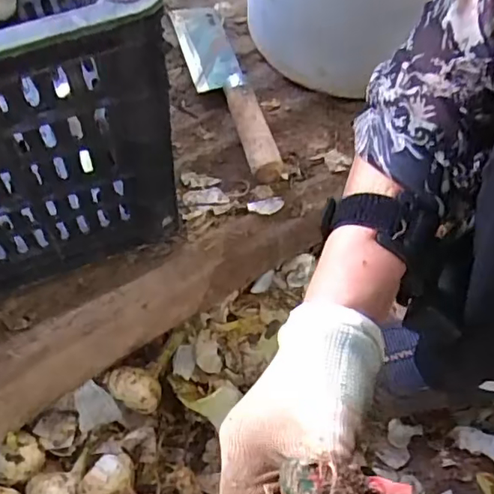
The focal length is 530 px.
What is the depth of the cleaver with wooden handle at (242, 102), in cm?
53.8
